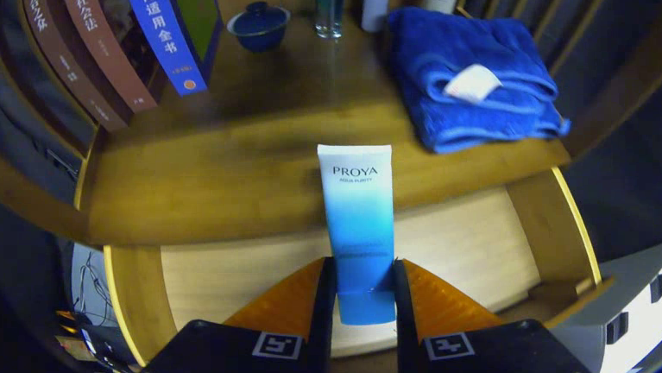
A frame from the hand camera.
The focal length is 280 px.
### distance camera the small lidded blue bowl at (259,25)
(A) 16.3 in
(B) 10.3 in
B

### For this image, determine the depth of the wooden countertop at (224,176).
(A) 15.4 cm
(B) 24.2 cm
B

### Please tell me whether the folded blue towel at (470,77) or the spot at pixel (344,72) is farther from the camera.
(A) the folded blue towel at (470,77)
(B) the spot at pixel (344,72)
B

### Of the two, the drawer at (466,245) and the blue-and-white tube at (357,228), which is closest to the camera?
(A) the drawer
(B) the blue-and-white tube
B

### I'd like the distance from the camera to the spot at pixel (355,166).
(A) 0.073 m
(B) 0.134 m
B

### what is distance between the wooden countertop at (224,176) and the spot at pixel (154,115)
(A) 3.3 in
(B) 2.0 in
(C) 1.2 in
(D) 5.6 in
D

